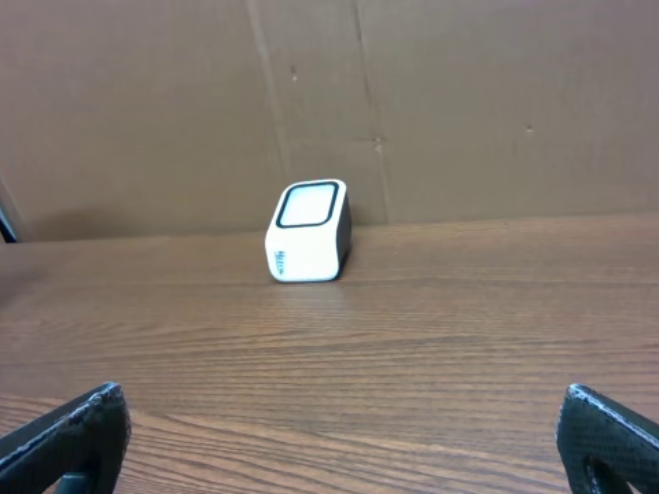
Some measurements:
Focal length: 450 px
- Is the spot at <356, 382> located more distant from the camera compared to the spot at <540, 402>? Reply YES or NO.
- YES.
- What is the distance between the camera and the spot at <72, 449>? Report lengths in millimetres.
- 77 millimetres.
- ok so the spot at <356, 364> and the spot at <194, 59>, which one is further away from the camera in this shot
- The spot at <194, 59>.
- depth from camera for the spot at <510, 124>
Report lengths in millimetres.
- 545 millimetres.
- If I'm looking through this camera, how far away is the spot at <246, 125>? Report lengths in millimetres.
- 662 millimetres.
